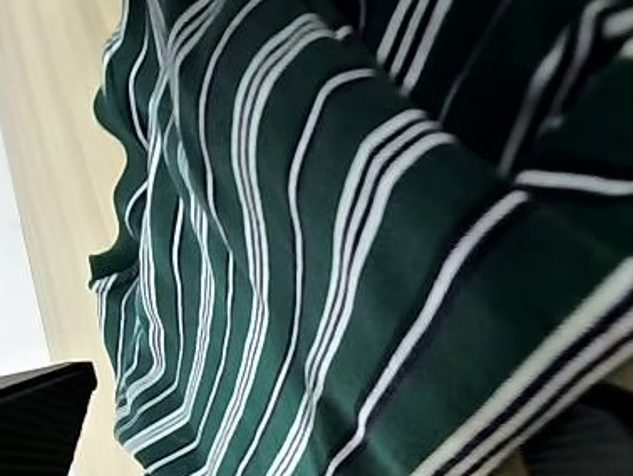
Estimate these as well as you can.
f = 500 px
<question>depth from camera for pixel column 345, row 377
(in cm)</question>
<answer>~10.2 cm.</answer>
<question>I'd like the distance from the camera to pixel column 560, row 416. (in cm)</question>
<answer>~7.2 cm.</answer>
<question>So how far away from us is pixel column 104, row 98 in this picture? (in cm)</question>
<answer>~28.8 cm.</answer>
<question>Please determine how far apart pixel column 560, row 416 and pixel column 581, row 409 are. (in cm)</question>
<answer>~0.6 cm.</answer>
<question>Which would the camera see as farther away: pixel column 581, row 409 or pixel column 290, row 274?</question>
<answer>Pixel column 290, row 274.</answer>
